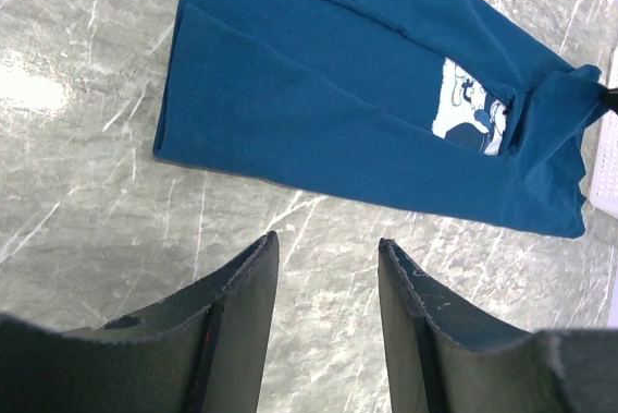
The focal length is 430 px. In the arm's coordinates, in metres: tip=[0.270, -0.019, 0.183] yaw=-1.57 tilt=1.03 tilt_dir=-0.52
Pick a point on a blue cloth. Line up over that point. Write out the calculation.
Blue cloth: at (316, 40)
Going straight down, the gripper lands at: (172, 212)
Gap right in the image ≈ 0.111 m
Gap up in the image ≈ 0.133 m
Image right, in the arm's axes = (cos(yaw), sin(yaw)) = (cos(-1.57), sin(-1.57)) = (0.001, -1.000)
Image up, in the arm's axes = (-sin(yaw), cos(yaw)) = (1.000, 0.001)
Move = gap right · image right + gap up · image up = 0.111 · (0.001, -1.000) + 0.133 · (1.000, 0.001) = (0.133, -0.111) m
Goal = tip + move = (0.270, -0.019) + (0.133, -0.111) = (0.403, -0.130) m
Distance to move = √(0.133² + (-0.111)²) = 0.173 m
Lined up already (within 0.02 m)? 0.173 ≥ 0.02, so no
